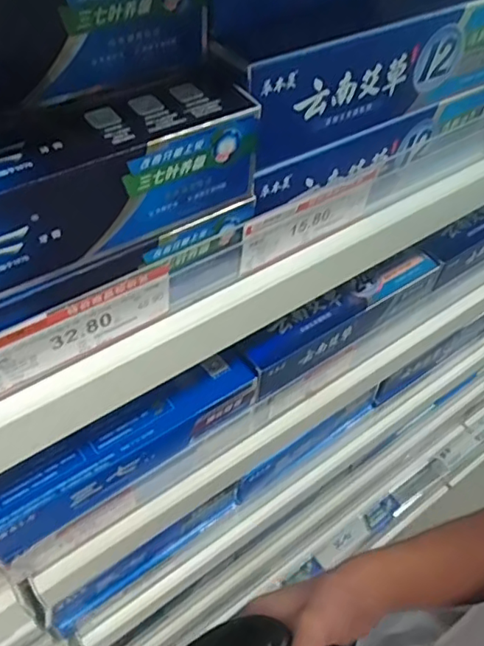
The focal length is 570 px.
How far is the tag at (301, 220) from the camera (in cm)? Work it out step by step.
Endpoints: (242, 245), (377, 177)
True span ≈ 9.0 cm
Span in pixels = √((377 - 242)² + (245 - 177)²) = 151 px
Depth = focal length · true span / span in pixels = 570 · 9.0 / 151 = 34.0 cm
